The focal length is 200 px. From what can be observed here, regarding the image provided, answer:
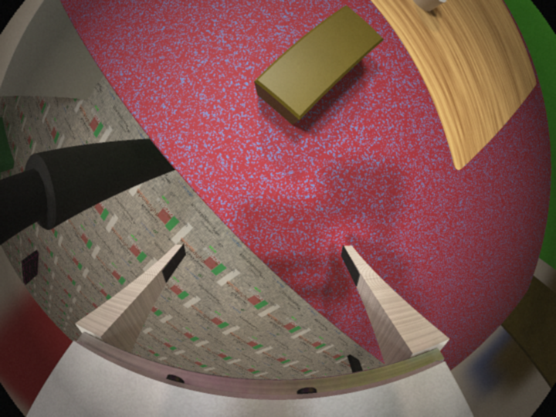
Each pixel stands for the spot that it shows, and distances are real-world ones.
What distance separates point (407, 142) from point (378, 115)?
34 mm

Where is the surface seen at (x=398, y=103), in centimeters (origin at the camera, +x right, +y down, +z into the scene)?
(9.4, -8.2, 12.5)

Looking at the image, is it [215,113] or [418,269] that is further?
[418,269]

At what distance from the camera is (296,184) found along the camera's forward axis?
14.4cm

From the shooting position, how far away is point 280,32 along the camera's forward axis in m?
0.106

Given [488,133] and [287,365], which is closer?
[488,133]

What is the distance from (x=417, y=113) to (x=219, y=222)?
0.974 m

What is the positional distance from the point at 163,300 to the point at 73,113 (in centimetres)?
141.0

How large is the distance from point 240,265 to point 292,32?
109.8 centimetres

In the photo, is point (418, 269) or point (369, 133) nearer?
point (369, 133)

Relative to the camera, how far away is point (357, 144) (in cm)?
13.5

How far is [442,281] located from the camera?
0.629ft

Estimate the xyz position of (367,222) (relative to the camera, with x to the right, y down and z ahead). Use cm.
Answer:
(7.4, 1.2, 15.6)

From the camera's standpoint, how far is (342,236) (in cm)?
15.9

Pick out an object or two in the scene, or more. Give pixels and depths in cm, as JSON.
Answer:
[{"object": "block", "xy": [316, 63], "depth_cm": 8.5}]

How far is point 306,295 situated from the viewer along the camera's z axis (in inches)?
7.01

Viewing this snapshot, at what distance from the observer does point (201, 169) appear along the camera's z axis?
0.448ft

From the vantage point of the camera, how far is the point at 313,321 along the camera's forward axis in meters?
1.279
